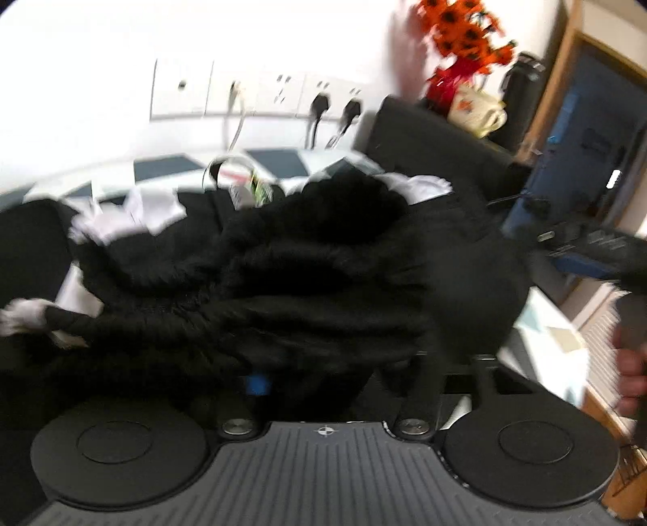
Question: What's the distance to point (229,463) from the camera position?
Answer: Its depth is about 1.9in.

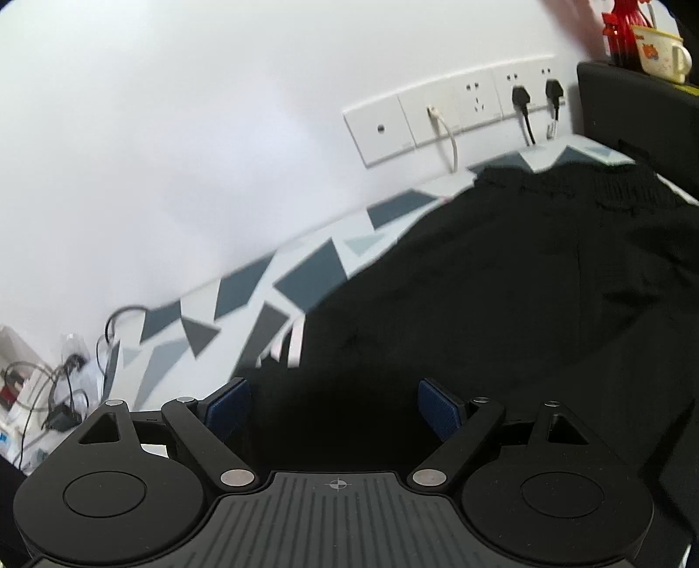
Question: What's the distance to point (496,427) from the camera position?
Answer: Its depth is about 2.9in.

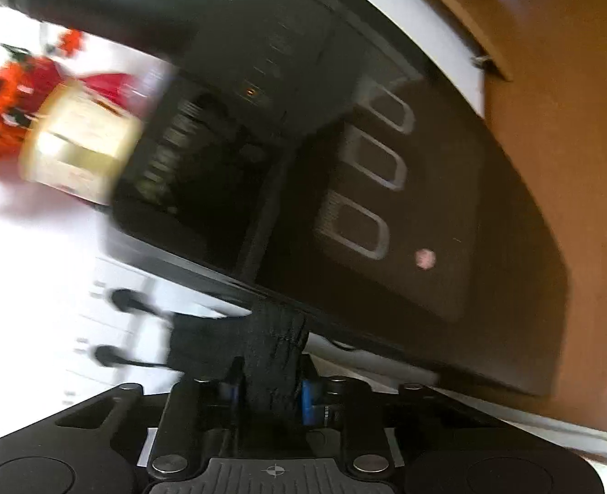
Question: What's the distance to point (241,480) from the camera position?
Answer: Its depth is about 1.9in.

